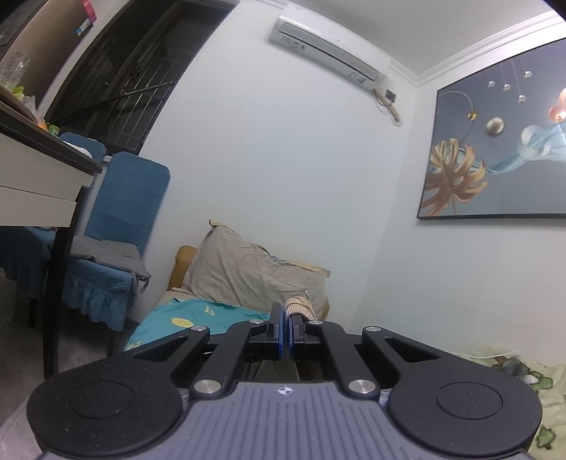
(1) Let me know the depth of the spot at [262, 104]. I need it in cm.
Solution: 133.3cm
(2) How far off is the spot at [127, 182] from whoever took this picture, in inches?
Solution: 43.5in
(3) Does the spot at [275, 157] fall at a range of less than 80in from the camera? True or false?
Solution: true
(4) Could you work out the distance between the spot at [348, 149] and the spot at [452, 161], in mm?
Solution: 640mm
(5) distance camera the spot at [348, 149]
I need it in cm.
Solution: 151.7cm
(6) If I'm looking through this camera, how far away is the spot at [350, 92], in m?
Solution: 1.500m
